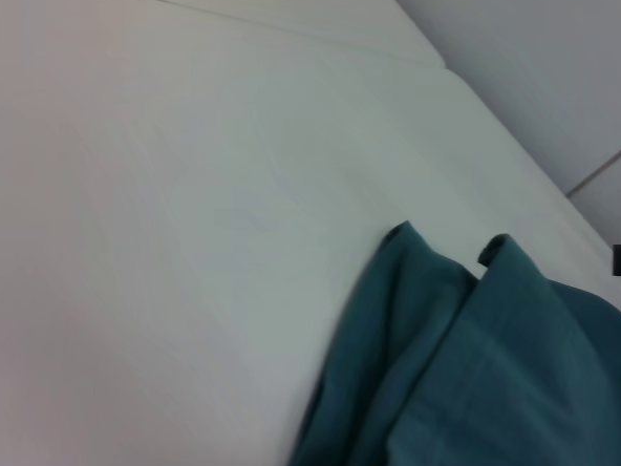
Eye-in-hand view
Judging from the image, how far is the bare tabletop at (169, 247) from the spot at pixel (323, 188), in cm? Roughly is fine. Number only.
14
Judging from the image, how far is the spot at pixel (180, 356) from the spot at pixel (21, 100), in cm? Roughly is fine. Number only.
13
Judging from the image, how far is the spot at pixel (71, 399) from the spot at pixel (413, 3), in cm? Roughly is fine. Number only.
74
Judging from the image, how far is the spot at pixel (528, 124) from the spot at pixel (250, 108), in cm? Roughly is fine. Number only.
48
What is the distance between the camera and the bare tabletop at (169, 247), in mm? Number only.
265
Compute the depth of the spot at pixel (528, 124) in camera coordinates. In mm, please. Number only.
761
